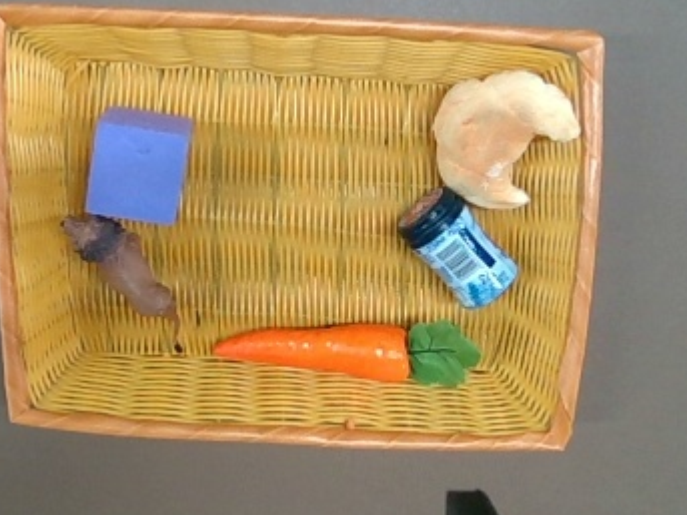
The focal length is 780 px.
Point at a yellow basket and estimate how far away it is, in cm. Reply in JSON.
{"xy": [311, 109], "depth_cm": 55.3}
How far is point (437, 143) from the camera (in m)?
0.54
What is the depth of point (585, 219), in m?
0.51
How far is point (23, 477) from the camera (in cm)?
60.6
